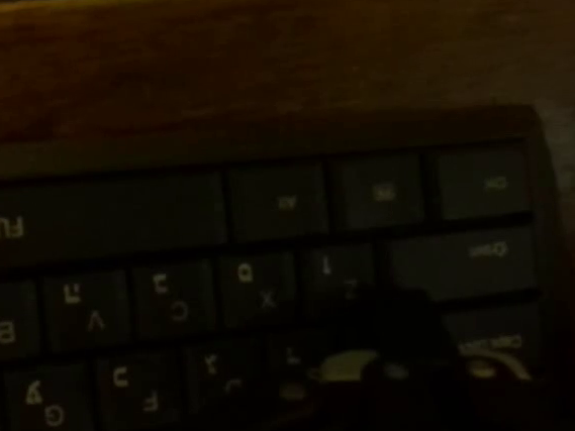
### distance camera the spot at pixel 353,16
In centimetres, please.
18.8 centimeters

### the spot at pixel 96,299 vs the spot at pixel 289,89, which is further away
the spot at pixel 289,89

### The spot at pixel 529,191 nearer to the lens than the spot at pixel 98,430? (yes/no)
no

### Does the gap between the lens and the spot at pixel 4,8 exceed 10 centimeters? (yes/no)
yes

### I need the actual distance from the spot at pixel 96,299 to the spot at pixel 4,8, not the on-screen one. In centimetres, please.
7.1 centimeters

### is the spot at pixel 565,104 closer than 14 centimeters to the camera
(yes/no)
no

